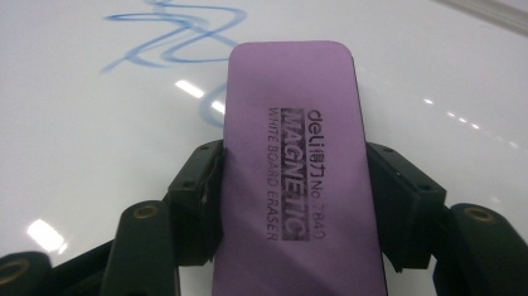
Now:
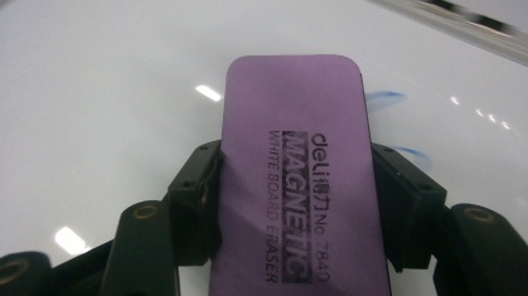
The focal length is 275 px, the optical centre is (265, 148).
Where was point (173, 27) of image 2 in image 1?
out of view
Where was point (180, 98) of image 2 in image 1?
out of view
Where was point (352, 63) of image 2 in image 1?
moved
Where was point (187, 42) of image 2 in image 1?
out of view
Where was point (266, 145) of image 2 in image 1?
moved
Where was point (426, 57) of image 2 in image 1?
out of view
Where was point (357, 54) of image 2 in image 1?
out of view
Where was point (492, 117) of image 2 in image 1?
out of view
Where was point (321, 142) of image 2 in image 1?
moved
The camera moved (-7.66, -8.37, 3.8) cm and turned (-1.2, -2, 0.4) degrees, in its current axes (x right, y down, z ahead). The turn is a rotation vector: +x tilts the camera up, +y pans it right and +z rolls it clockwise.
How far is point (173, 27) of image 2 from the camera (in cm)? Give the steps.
In image 1: out of view, so can't triangulate
Depth by eye ≈ 14.9 cm
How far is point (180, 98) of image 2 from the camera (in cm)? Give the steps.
In image 1: out of view, so can't triangulate
Depth by eye ≈ 13.2 cm
